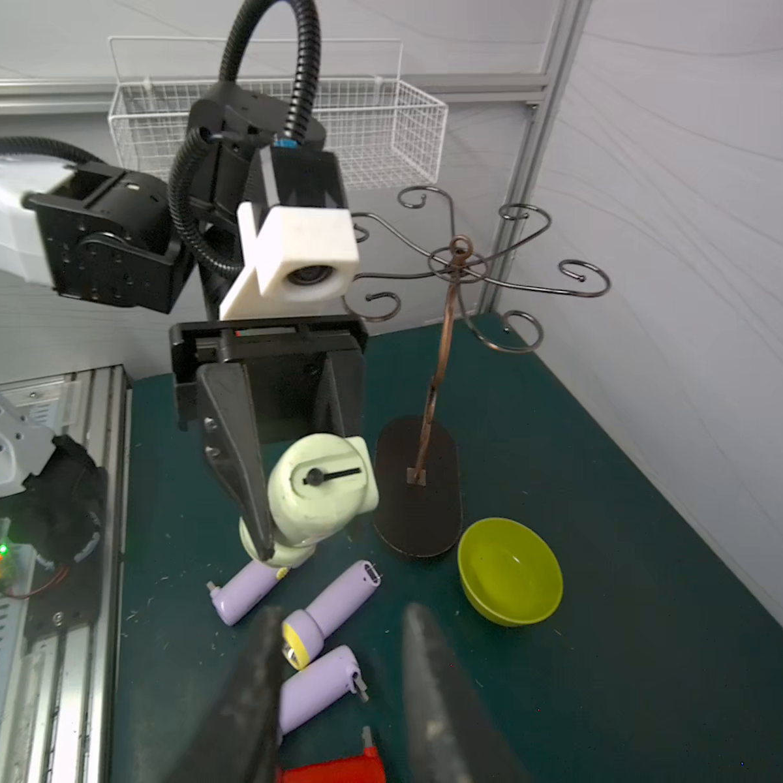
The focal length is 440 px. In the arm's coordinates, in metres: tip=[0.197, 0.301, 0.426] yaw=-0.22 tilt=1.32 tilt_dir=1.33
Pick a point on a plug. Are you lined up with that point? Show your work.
Plug: at (322, 476)
Going straight down, the gripper lands: below the picture
Gap right in the picture ≈ -0.003 m
Gap up in the picture ≈ 0.064 m
Picture right, in the arm's axes = (cos(yaw), sin(yaw)) = (cos(-0.22), sin(-0.22)) = (0.976, -0.218)
Picture up, in the arm's axes = (-sin(yaw), cos(yaw)) = (0.218, 0.976)
Move = gap right × picture right + gap up × picture up = -0.003 × (0.976, -0.218) + 0.064 × (0.218, 0.976) = (0.011, 0.063) m
New position = tip + move = (0.197, 0.301) + (0.011, 0.063) = (0.208, 0.364) m
Length of the move = √(0.011² + 0.063²) = 0.064 m
Lined up (within 0.02 m)? 0.064 ≥ 0.02, so no
